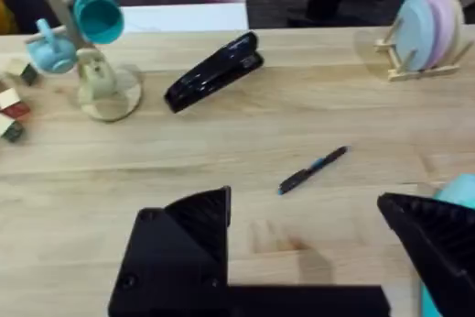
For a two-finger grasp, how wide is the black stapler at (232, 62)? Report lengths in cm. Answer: 5.3 cm
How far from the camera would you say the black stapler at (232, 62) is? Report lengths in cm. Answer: 53.7 cm
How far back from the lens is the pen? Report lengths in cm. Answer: 49.9 cm
